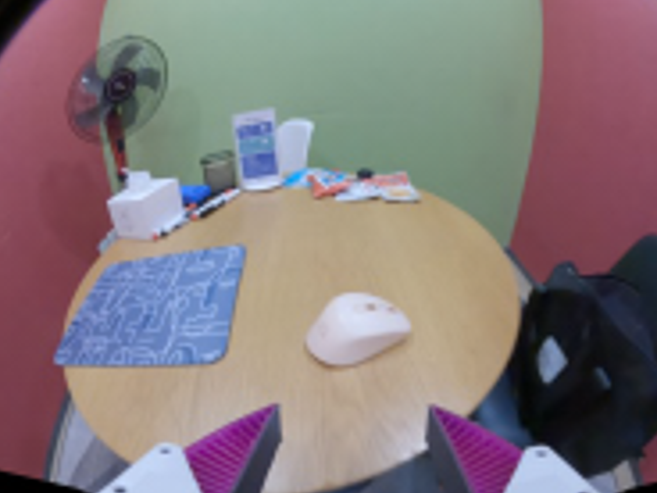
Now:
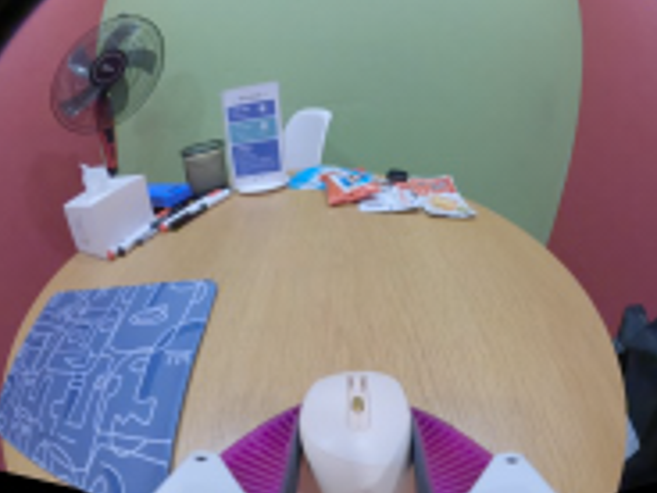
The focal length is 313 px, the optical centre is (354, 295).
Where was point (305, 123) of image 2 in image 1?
[291, 132]
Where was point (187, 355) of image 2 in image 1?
[233, 282]
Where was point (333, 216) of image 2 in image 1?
[318, 204]
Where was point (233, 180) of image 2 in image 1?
[242, 181]
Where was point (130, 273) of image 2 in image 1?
[176, 245]
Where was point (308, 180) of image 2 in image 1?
[298, 180]
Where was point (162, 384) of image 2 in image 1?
[219, 297]
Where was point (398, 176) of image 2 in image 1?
[365, 174]
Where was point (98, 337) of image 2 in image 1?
[162, 282]
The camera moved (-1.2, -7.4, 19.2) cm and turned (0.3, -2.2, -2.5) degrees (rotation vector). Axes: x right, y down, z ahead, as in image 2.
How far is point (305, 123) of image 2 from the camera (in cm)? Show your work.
Match in image 1: (291, 132)
Lens distortion: too large to triangulate
Estimated depth ≈ 90.7 cm
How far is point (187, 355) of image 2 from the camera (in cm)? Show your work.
Match in image 1: (233, 282)
Lens distortion: too large to triangulate
Estimated depth ≈ 23.6 cm
